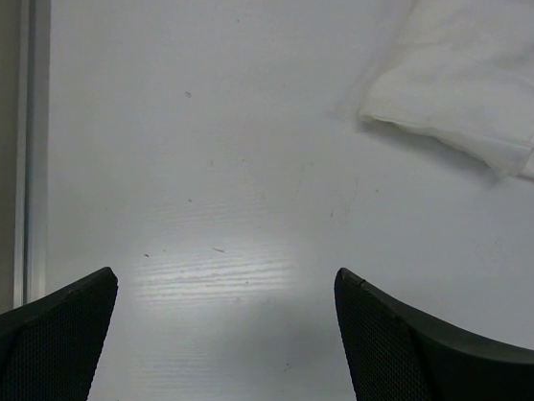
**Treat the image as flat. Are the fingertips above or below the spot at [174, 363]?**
above

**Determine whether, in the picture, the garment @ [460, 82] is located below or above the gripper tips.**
above

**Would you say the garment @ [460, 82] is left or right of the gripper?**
right

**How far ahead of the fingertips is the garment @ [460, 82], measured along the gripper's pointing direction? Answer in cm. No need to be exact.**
26 cm

